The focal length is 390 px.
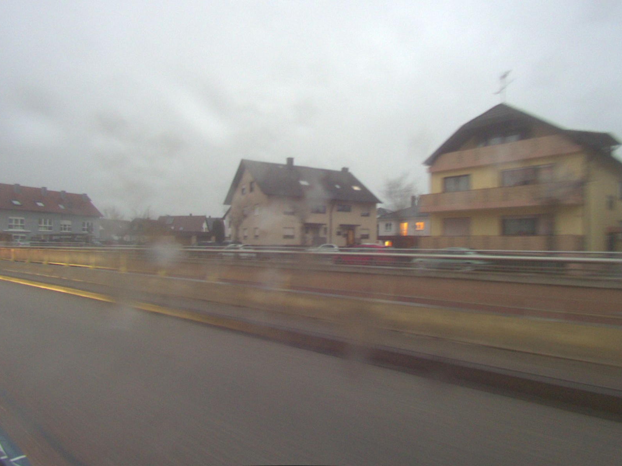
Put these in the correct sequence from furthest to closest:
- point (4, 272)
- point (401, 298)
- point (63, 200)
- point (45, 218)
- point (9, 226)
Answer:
1. point (63, 200)
2. point (45, 218)
3. point (9, 226)
4. point (4, 272)
5. point (401, 298)

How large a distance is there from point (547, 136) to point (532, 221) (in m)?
4.80

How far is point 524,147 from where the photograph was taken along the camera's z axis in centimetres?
2315

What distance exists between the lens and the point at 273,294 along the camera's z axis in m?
18.2

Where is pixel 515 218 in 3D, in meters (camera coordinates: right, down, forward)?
(12.28, -0.87, 23.87)

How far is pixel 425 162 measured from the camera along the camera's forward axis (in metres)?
27.4

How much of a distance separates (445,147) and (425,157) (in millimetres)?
1492

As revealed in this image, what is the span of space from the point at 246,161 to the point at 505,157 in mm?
30856

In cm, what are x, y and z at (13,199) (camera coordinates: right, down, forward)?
(-4985, -544, 6280)

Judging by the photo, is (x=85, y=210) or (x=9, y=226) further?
(x=85, y=210)

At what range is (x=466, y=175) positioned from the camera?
2626cm

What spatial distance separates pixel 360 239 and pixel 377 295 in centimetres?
3430

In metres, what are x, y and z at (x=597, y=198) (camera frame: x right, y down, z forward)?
(16.67, -1.98, 23.33)

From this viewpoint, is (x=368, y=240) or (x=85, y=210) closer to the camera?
(x=368, y=240)

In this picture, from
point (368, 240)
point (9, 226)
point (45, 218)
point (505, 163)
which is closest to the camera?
point (505, 163)

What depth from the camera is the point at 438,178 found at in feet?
89.7

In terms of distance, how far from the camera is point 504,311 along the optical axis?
1216 centimetres

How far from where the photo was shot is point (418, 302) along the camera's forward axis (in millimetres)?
13927

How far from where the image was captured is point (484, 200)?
2370 centimetres

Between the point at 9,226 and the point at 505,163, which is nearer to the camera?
the point at 505,163

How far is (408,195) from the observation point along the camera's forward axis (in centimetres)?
1744

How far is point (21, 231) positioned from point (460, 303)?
71940 mm

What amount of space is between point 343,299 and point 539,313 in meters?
6.77
